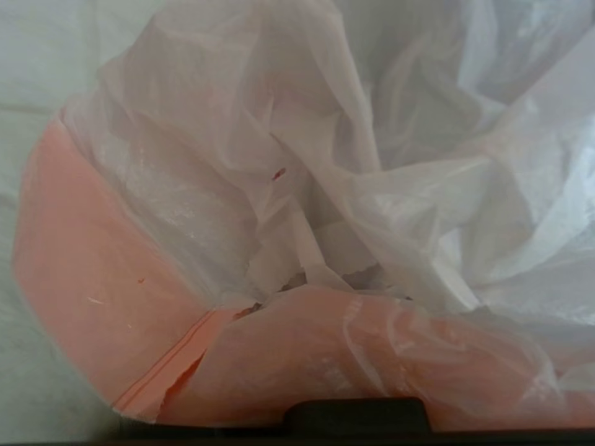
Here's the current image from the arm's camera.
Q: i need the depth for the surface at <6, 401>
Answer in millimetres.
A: 462 millimetres from the camera.
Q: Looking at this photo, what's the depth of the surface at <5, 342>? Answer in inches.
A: Roughly 16.4 inches.
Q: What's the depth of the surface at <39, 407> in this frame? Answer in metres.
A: I'd say 0.480 metres.
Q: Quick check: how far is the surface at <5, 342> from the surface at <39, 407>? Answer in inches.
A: roughly 4.7 inches
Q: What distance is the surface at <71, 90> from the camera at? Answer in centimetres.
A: 30.0 centimetres, roughly.
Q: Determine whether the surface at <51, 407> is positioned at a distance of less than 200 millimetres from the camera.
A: no
